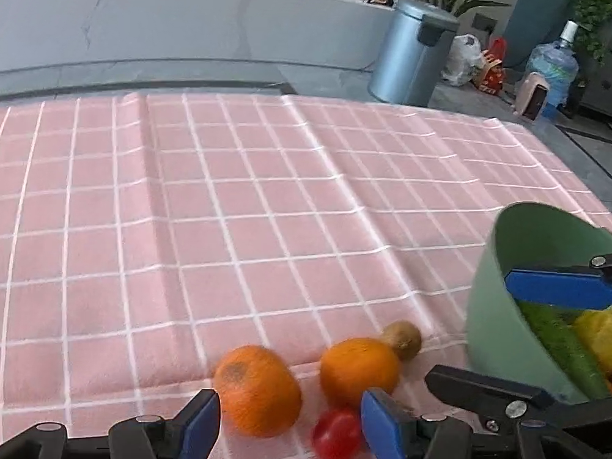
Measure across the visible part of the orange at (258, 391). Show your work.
Real span ~ 4.5 cm
Edge pixels: (243, 346), (273, 436)
Span in pixels = sqrt((273 - 243)**2 + (436 - 346)**2) = 95 px
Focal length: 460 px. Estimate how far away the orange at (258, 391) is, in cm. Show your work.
Depth = focal length * real span / span in pixels = 460 * 4.5 / 95 = 21.8 cm
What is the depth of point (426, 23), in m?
1.284
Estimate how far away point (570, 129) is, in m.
2.070
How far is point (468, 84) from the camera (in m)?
2.011
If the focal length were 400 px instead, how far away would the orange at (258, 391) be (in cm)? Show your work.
Depth = focal length * real span / span in pixels = 400 * 4.5 / 95 = 18.9 cm
